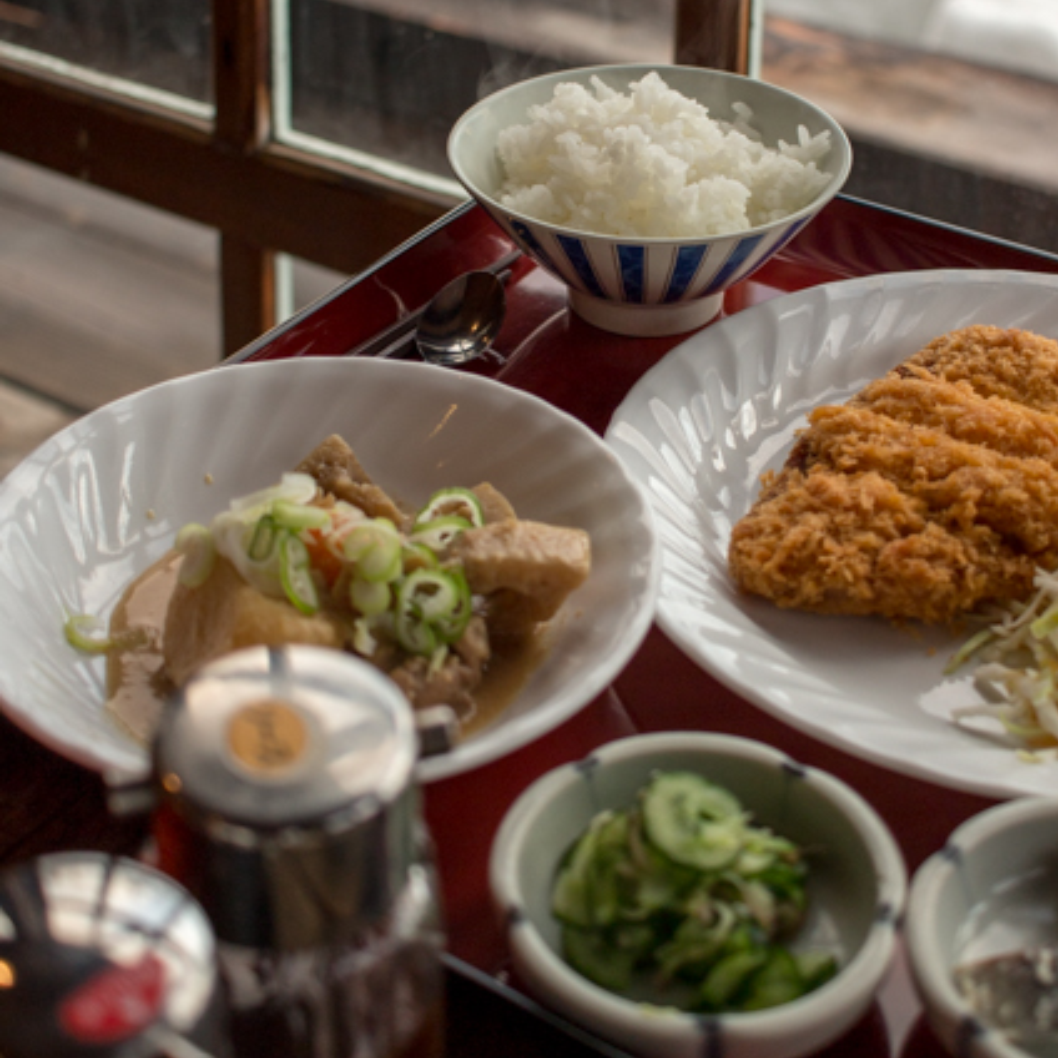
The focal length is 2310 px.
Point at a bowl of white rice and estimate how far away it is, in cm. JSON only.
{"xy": [650, 183], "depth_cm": 74.7}
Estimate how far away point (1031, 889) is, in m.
0.528
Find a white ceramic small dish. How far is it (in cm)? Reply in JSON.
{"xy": [779, 807], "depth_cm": 53.5}
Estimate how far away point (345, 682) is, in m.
0.455
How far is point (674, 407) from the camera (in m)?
0.721
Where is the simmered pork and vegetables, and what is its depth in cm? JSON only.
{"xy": [350, 590], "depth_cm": 59.0}
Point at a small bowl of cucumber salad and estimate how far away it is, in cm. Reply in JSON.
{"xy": [699, 902], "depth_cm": 50.5}
